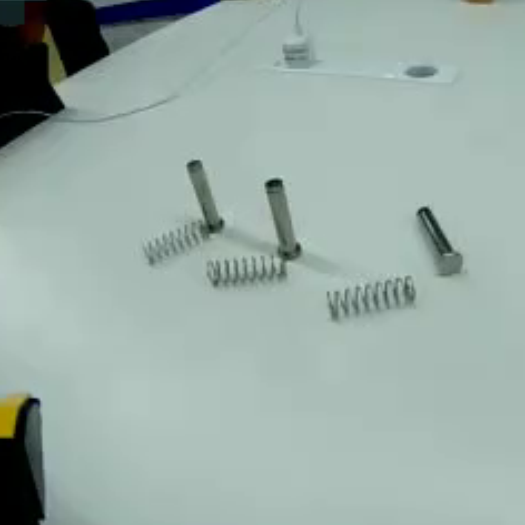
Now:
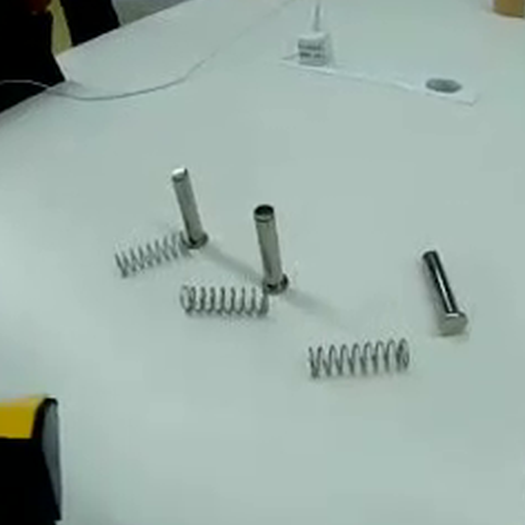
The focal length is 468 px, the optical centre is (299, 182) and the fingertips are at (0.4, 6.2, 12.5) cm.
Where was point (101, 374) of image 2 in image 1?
[131, 356]
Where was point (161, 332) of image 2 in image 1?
[189, 306]
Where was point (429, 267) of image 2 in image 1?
[423, 220]
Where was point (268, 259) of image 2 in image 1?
[281, 228]
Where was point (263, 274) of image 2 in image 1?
[278, 244]
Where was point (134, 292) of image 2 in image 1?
[162, 276]
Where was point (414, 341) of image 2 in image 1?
[418, 279]
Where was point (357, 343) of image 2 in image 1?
[368, 283]
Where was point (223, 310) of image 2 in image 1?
[246, 278]
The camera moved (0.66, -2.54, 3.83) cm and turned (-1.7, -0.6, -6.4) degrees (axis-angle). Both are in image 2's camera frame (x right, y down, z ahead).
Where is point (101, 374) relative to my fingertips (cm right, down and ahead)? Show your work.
Same point in image 1: (131, 356)
Lens distortion: too large to triangulate
Depth ≈ 23.3 cm
Right of the camera ≈ -11.3 cm
Down from the camera ≈ 10.9 cm
From the fingertips = (right, down, depth) − fingertips = (-11.3, 10.9, 23.3) − (0.4, 6.2, 12.5) = (-11.7, 4.7, 10.8) cm
Between the fingers? no
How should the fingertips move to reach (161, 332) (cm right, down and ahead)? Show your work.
Same point in image 1: (189, 306)
Lens distortion: too large to triangulate
Depth ≈ 25.8 cm
Right of the camera ≈ -8.2 cm
Down from the camera ≈ 8.8 cm
From the fingertips = (right, down, depth) − fingertips = (-8.2, 8.8, 25.8) − (0.4, 6.2, 12.5) = (-8.6, 2.6, 13.3) cm
Between the fingers? no
